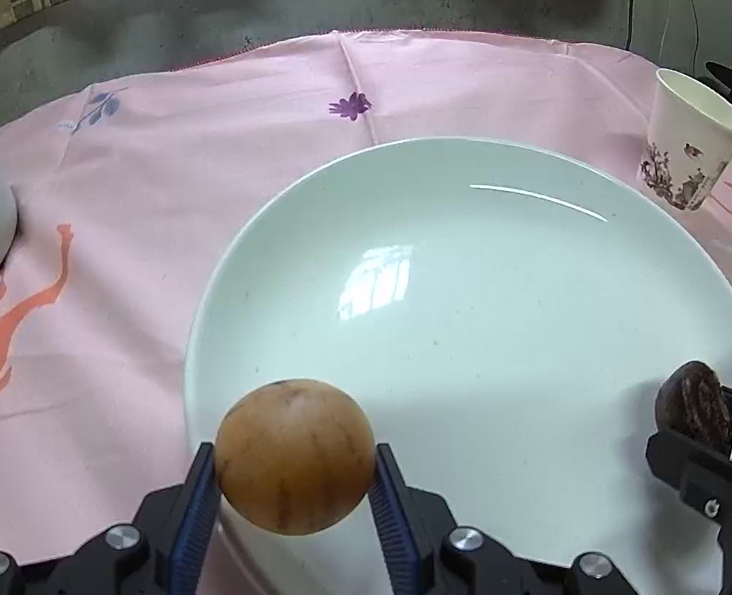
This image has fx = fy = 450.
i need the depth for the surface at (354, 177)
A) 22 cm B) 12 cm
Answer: A)
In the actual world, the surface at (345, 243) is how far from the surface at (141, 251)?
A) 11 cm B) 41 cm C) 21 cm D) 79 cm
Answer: A)
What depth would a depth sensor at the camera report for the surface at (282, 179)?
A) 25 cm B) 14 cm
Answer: A)
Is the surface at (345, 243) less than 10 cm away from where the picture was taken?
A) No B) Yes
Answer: A)
